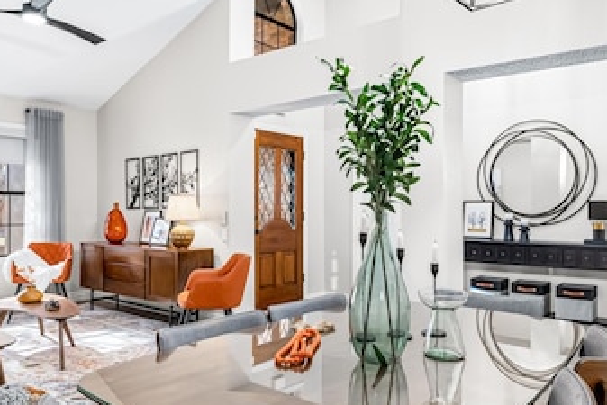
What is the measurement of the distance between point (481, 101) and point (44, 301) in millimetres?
4304

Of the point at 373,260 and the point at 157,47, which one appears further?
the point at 157,47

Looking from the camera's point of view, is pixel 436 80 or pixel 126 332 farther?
pixel 126 332

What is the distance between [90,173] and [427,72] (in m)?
4.85

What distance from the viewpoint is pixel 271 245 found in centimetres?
609

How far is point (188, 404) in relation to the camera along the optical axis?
1.19 m

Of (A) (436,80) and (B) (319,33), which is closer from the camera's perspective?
(A) (436,80)

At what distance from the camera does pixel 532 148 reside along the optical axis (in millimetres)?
4985

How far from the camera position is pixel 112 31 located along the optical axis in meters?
5.63

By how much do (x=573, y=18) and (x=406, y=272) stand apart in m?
1.96

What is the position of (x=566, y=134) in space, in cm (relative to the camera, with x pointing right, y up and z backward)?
(232, 59, -484)

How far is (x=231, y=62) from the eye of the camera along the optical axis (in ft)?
18.1

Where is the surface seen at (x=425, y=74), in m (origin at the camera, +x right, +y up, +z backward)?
(0.87, 0.90, -3.94)

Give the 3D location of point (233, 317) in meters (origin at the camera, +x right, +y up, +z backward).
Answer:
(-0.26, -0.43, -1.97)

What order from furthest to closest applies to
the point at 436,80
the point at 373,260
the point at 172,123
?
the point at 172,123 → the point at 436,80 → the point at 373,260

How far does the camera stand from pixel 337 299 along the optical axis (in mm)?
2568

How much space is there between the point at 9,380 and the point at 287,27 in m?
4.67

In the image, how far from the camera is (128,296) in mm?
5761

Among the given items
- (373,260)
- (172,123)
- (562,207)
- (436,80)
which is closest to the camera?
(373,260)

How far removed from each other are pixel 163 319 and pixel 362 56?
11.1 feet

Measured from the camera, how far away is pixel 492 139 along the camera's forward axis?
5.23 metres

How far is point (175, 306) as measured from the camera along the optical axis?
5576mm

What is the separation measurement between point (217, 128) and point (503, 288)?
3.20 metres
